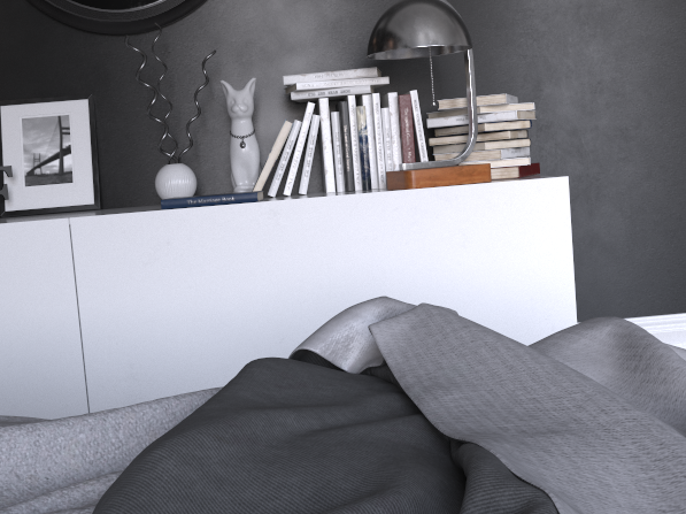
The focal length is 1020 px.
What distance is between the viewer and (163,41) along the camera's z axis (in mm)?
3556

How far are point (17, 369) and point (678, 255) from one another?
2.34m

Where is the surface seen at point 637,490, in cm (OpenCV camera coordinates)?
(24, 19, 84)

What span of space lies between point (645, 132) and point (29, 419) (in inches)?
110

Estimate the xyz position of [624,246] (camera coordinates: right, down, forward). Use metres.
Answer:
(1.02, -0.04, 3.73)

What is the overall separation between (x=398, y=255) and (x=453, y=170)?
12.0 inches

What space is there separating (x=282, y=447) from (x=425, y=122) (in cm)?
277

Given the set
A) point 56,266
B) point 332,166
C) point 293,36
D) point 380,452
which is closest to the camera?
point 380,452

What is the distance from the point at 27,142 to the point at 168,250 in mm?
876

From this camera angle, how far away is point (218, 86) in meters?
3.58

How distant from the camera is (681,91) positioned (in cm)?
369

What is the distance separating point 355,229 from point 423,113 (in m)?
0.81

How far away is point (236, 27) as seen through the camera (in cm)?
357

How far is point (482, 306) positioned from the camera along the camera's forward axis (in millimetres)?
3048

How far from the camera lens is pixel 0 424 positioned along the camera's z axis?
134 cm

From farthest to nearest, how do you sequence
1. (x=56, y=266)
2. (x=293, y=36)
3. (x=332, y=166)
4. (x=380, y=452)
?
(x=293, y=36)
(x=332, y=166)
(x=56, y=266)
(x=380, y=452)

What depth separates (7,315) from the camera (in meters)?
2.96

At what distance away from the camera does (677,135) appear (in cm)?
371

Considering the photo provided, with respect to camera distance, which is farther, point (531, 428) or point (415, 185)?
point (415, 185)

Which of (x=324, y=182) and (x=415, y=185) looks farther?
(x=324, y=182)

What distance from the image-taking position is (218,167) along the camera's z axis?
11.8ft

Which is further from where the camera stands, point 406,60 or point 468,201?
point 406,60

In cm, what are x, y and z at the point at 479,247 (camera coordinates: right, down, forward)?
(41, -3, 303)
